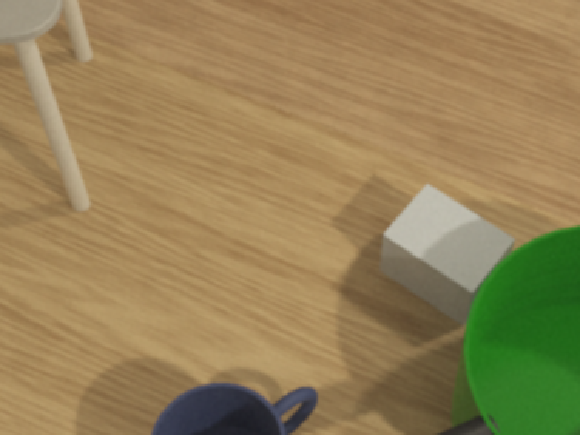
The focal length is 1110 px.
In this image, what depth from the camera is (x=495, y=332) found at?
0.835 m

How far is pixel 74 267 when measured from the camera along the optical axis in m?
0.880

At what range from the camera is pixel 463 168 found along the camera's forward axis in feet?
6.319

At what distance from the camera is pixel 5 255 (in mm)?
887

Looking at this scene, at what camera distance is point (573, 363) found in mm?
820

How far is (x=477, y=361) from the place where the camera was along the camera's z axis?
0.823 metres

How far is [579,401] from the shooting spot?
31.64 inches
